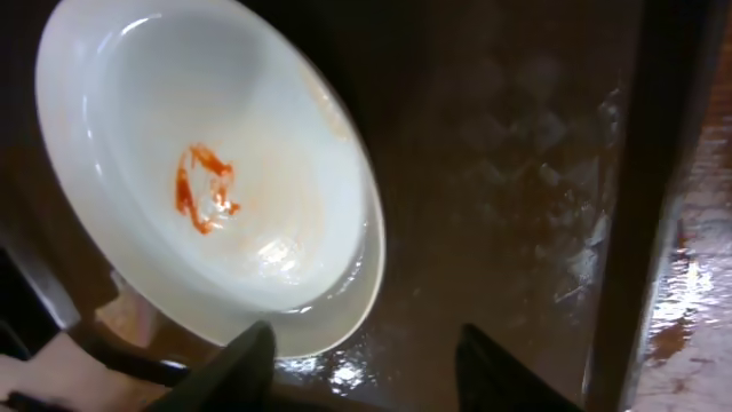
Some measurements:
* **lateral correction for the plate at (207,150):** left
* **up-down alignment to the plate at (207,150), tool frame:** 2.1 cm up
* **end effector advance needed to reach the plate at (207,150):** 9.9 cm
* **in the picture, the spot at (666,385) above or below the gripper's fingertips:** below
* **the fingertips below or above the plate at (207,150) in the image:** below
